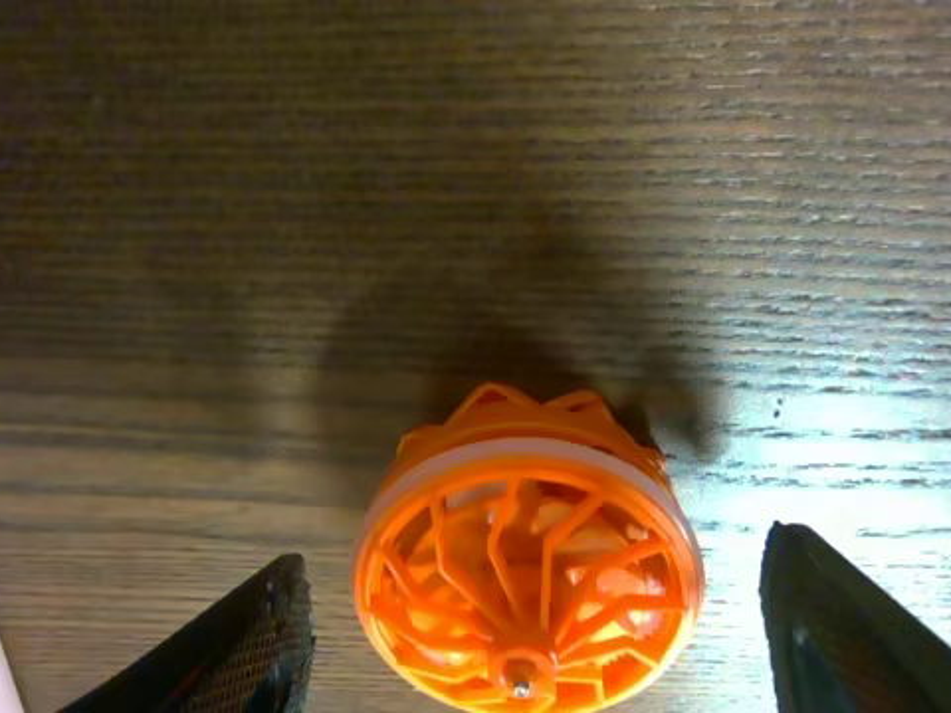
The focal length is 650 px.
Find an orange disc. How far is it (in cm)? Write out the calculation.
Location: (531, 577)
Edge pixels: (359, 547), (698, 547)
Apparent size = 698 - 359 = 339 px
Physical size ≈ 4.7 cm
Depth = focal length × physical size / apparent size = 650 × 4.7 / 339 = 9.0 cm
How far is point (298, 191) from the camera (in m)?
0.096
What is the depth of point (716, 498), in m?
0.113
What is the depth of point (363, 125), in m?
0.092
